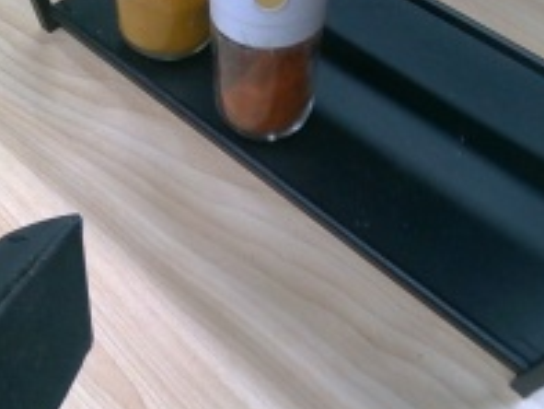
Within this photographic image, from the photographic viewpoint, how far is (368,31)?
422 millimetres

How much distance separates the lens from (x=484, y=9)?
45.6 cm

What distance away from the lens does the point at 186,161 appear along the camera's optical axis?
0.377 metres

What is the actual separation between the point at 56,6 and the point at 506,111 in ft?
1.039

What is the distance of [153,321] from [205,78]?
16.3 cm

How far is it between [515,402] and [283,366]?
12.0 cm

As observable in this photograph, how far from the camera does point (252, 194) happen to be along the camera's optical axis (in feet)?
1.202

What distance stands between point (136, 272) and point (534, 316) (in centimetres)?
21.7

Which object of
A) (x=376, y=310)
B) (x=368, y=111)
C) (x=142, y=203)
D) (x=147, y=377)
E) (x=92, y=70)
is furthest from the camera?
(x=92, y=70)

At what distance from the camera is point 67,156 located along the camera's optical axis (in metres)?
0.377

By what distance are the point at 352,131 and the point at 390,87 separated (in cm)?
4.7

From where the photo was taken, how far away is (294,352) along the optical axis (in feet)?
1.041

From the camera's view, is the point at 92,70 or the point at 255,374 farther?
the point at 92,70

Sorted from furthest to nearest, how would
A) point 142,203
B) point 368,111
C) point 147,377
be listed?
point 368,111 → point 142,203 → point 147,377

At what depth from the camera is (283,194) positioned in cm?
35.5

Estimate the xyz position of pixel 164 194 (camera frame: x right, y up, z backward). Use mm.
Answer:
(-65, 6, -364)

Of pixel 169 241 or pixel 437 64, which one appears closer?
pixel 169 241

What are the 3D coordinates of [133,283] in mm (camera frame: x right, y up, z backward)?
(-77, -44, -335)

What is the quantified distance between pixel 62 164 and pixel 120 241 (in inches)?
2.70

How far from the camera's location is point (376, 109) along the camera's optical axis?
1.265 ft

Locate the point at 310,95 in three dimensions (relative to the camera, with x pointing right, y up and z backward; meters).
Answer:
(0.022, 0.064, -0.350)

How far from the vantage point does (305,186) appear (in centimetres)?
35.4
